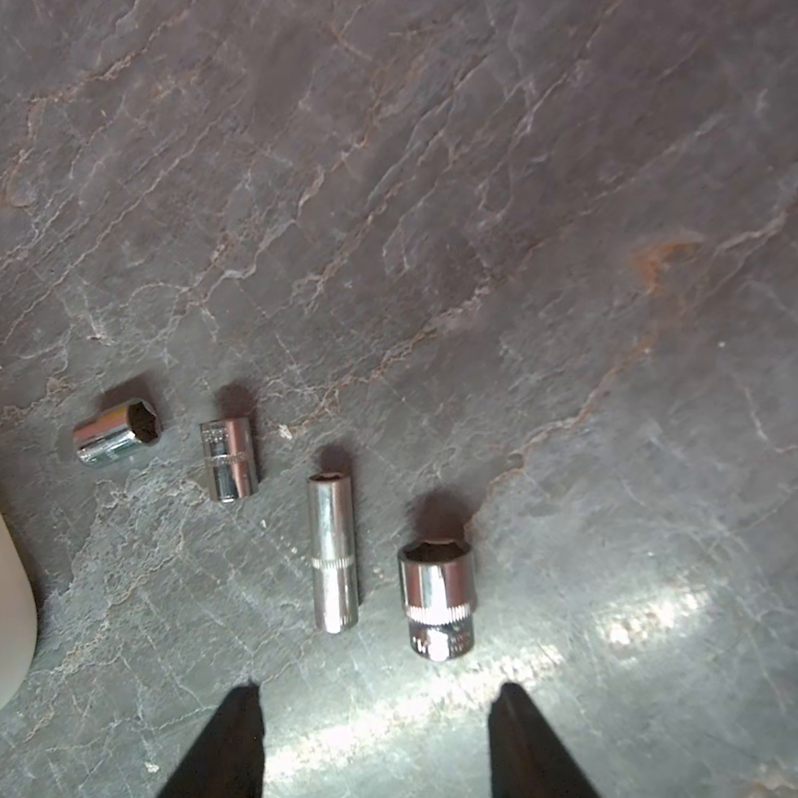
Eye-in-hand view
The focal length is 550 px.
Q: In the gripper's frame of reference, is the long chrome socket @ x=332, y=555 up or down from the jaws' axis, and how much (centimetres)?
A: Down by 3 centimetres.
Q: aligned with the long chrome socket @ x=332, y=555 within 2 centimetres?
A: no
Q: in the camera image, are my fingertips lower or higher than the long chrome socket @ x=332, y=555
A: Lower.
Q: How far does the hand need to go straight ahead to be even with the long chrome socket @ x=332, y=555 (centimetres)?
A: 8 centimetres.
